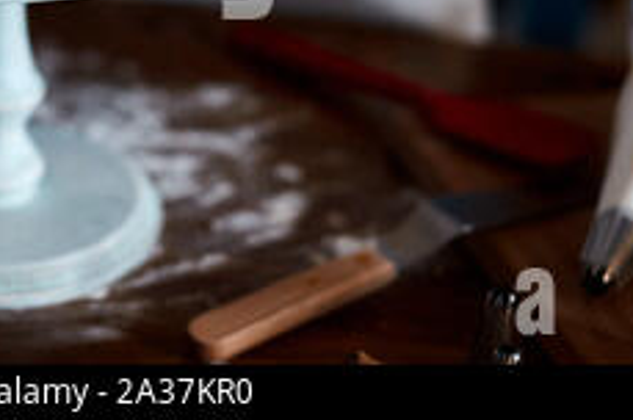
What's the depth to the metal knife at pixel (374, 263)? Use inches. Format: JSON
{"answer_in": 40.1}
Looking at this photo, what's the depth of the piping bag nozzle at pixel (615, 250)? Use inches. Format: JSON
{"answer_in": 38.9}
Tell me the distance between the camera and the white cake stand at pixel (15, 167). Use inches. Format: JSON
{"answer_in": 42.8}
